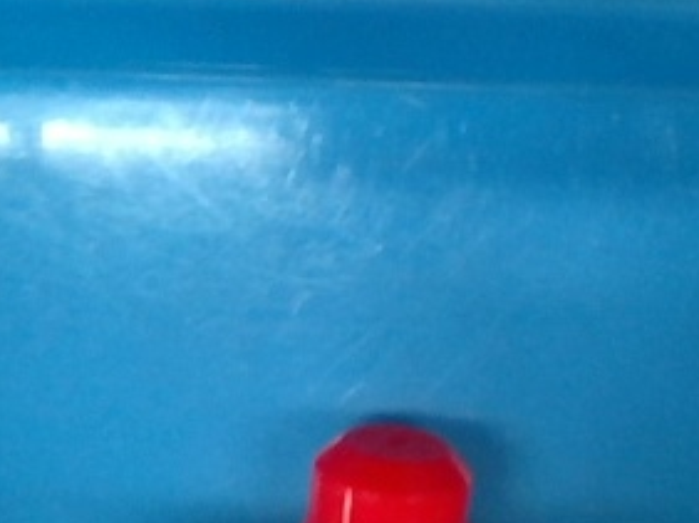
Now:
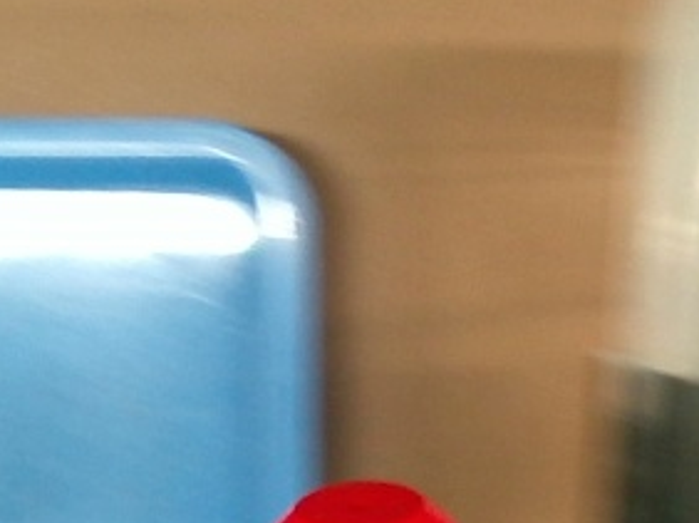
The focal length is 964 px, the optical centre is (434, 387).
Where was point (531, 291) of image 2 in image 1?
out of view
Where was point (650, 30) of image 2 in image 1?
out of view
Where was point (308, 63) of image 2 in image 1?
out of view
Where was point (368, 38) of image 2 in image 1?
out of view
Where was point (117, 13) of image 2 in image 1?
out of view
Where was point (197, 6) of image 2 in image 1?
out of view
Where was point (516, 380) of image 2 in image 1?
out of view
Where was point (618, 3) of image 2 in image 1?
out of view
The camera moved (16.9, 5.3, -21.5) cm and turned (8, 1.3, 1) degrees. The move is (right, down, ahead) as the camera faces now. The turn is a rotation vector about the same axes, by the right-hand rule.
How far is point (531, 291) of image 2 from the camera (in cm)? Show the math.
Match in image 1: out of view, so can't triangulate
Estimated depth ≈ 37.5 cm
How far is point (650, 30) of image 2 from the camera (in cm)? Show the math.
Match in image 1: out of view, so can't triangulate
Estimated depth ≈ 35.6 cm
